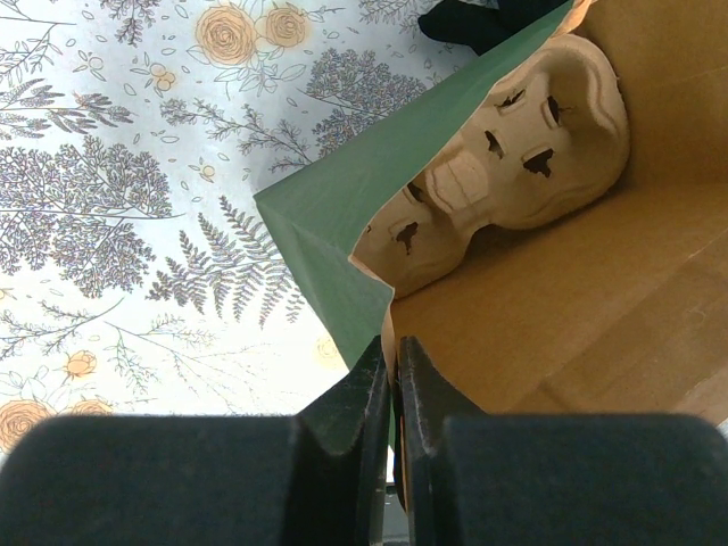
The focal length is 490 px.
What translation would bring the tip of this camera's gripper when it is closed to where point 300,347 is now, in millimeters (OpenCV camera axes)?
(-58, 37, 233)

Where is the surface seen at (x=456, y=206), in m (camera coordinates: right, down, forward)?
(0.061, -0.043, 0.316)

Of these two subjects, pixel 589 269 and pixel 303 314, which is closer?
pixel 589 269

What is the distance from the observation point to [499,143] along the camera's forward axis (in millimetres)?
323

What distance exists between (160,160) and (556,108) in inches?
10.61

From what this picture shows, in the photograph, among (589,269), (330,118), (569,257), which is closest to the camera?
(589,269)

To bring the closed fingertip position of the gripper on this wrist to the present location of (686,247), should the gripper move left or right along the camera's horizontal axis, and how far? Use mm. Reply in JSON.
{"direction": "right", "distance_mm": 133}

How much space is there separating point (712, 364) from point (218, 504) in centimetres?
17.3

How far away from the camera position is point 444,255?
1.085 ft

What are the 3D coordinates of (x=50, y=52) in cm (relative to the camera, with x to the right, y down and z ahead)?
(-19.9, -14.0, 32.9)

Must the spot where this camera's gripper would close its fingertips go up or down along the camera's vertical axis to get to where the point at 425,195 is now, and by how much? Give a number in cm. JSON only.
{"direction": "up", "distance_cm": 7.1}

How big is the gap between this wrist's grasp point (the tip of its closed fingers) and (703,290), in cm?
12.5

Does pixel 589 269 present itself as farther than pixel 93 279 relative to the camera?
No

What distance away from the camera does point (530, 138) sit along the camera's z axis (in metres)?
0.32

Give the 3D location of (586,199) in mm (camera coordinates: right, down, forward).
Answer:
(145, -48, 308)

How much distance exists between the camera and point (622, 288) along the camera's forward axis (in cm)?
20.5

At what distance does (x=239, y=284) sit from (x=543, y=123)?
0.24m

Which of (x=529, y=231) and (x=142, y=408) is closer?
(x=529, y=231)

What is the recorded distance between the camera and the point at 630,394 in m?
0.16

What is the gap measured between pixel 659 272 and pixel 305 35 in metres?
0.28

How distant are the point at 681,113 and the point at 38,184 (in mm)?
394

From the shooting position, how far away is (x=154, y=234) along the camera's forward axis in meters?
0.35

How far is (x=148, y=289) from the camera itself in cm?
35.7

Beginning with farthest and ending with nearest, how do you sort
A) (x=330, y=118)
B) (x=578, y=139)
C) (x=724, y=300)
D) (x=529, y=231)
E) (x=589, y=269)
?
1. (x=330, y=118)
2. (x=529, y=231)
3. (x=578, y=139)
4. (x=589, y=269)
5. (x=724, y=300)

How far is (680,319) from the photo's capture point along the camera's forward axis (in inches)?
6.80

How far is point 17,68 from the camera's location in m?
0.33

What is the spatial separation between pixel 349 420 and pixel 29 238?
341 mm
